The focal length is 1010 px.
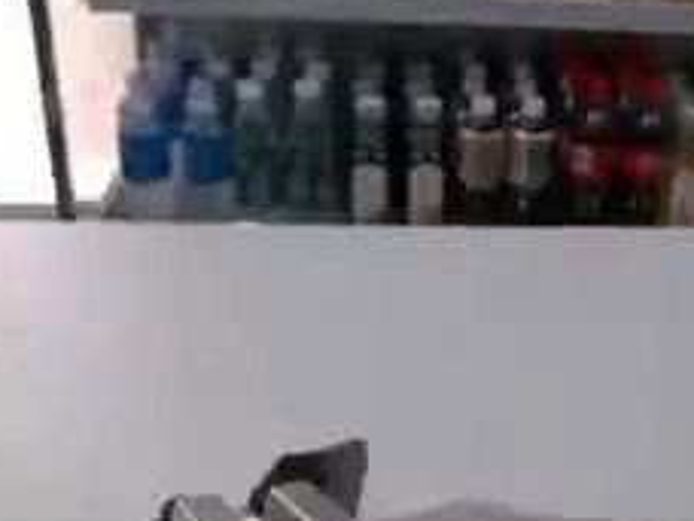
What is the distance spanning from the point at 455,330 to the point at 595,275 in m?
0.090

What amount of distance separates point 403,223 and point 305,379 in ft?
3.177

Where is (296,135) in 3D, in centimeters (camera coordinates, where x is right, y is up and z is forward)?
(-5.9, 16.4, 133.8)

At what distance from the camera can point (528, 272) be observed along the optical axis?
50.7 centimetres

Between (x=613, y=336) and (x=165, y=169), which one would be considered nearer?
(x=613, y=336)

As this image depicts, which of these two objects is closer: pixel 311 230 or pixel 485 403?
pixel 485 403

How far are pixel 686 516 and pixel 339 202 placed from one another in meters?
1.055

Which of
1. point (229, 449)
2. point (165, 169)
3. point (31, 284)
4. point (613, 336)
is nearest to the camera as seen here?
point (229, 449)

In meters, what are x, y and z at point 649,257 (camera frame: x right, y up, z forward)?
(0.162, 0.001, 0.517)

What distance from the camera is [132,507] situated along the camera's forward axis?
1.221ft

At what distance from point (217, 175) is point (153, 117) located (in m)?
0.108

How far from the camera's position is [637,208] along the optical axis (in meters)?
1.357

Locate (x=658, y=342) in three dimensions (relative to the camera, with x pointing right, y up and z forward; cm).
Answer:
(14.5, -3.8, 45.0)

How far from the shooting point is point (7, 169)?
2.099 metres

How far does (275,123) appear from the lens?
1.327 metres

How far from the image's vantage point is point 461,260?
0.517 metres

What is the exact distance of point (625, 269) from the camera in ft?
1.668

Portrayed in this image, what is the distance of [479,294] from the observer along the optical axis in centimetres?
49.0

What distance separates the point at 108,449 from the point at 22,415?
0.043 meters

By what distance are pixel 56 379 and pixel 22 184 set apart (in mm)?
1762

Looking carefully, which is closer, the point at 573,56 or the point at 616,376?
the point at 616,376

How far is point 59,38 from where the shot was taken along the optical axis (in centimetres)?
192.7

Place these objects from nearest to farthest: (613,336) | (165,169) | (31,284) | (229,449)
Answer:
(229,449) < (613,336) < (31,284) < (165,169)
